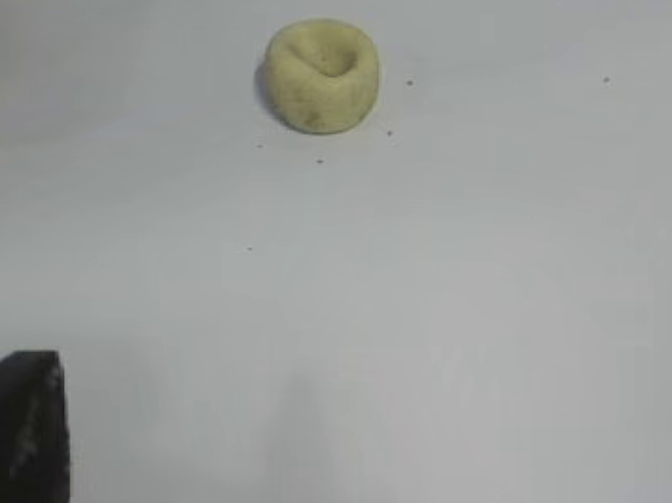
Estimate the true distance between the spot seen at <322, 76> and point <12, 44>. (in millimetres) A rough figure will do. 200 millimetres
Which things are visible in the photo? A pale yellow dimpled lump, small dark specks, a white surface and part of a dark gripper
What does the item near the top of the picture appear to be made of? Dough or a clay-like material
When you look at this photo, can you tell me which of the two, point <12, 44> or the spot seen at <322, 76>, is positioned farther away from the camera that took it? point <12, 44>
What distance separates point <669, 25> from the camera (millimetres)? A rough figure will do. 508 millimetres
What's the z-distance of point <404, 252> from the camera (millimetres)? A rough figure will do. 431 millimetres
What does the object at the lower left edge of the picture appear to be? A black gripper finger, most likely
